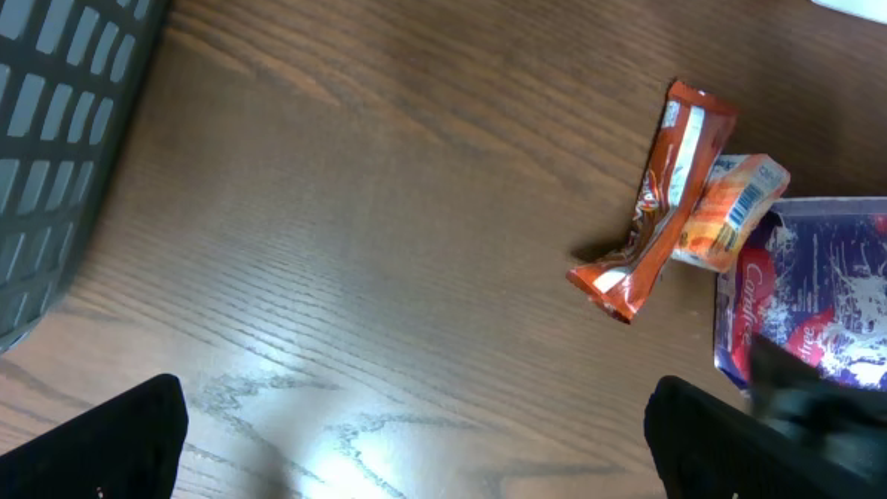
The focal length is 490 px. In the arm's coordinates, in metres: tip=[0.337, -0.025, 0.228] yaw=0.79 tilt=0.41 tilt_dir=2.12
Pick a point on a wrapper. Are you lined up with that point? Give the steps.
Wrapper: pixel (802, 288)
Going straight down, the gripper lands at: (376, 260)
Error right in the picture ≈ 0.263 m
Error up in the picture ≈ -0.011 m
Picture right, in the arm's axes = (cos(yaw), sin(yaw)) = (cos(0.79), sin(0.79)) = (0.704, 0.710)
Picture up, in the arm's axes = (-sin(yaw), cos(yaw)) = (-0.710, 0.704)
Move = error right · picture right + error up · picture up = 0.263 · (0.704, 0.710) + (-0.011) · (-0.710, 0.704) = (0.193, 0.179) m
Goal = tip + move = (0.337, -0.025) + (0.193, 0.179) = (0.530, 0.154) m
Distance to move = √(0.193² + 0.179²) = 0.263 m
Lined up (within 0.02 m)? 0.263 ≥ 0.02, so no
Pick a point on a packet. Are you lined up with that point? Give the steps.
Packet: pixel (616, 280)
Going straight down, the gripper lands at: (376, 260)
Error right in the picture ≈ 0.154 m
Error up in the picture ≈ -0.009 m
Picture right, in the arm's axes = (cos(yaw), sin(yaw)) = (cos(0.79), sin(0.79)) = (0.704, 0.710)
Picture up, in the arm's axes = (-sin(yaw), cos(yaw)) = (-0.710, 0.704)
Move = error right · picture right + error up · picture up = 0.154 · (0.704, 0.710) + (-0.009) · (-0.710, 0.704) = (0.115, 0.103) m
Goal = tip + move = (0.337, -0.025) + (0.115, 0.103) = (0.452, 0.078) m
Distance to move = √(0.115² + 0.103²) = 0.154 m
Lined up (within 0.02 m)? 0.154 ≥ 0.02, so no
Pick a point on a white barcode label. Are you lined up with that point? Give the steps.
White barcode label: pixel (753, 194)
Going straight down, the gripper lands at: (376, 260)
Error right in the picture ≈ 0.231 m
Error up in the picture ≈ 0.047 m
Picture right, in the arm's axes = (cos(yaw), sin(yaw)) = (cos(0.79), sin(0.79)) = (0.704, 0.710)
Picture up, in the arm's axes = (-sin(yaw), cos(yaw)) = (-0.710, 0.704)
Move = error right · picture right + error up · picture up = 0.231 · (0.704, 0.710) + 0.047 · (-0.710, 0.704) = (0.129, 0.197) m
Goal = tip + move = (0.337, -0.025) + (0.129, 0.197) = (0.466, 0.172) m
Distance to move = √(0.129² + 0.197²) = 0.235 m
Lined up (within 0.02 m)? 0.235 ≥ 0.02, so no
